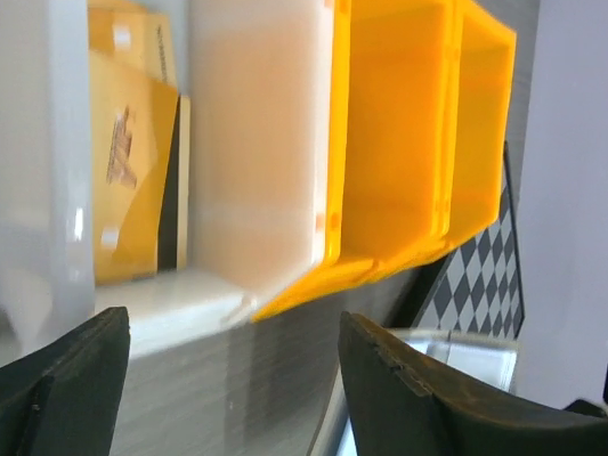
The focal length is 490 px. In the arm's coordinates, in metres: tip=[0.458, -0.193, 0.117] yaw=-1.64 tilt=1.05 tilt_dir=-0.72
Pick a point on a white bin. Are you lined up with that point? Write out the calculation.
White bin: pixel (252, 29)
Where the gripper would land if lowered vertically: (72, 281)
Gap right in the image ≈ 0.065 m
Gap up in the image ≈ 0.112 m
Image right, in the arm's axes = (cos(yaw), sin(yaw)) = (cos(-1.64), sin(-1.64)) = (-0.069, -0.998)
Image up, in the arm's axes = (-sin(yaw), cos(yaw)) = (0.998, -0.069)
Move = gap right × image right + gap up × image up = 0.065 × (-0.069, -0.998) + 0.112 × (0.998, -0.069) = (0.107, -0.073) m
Goal = tip + move = (0.458, -0.193) + (0.107, -0.073) = (0.565, -0.266) m
Length of the move = √(0.107² + (-0.073)²) = 0.130 m
Lined up (within 0.02 m)? 0.130 ≥ 0.02, so no
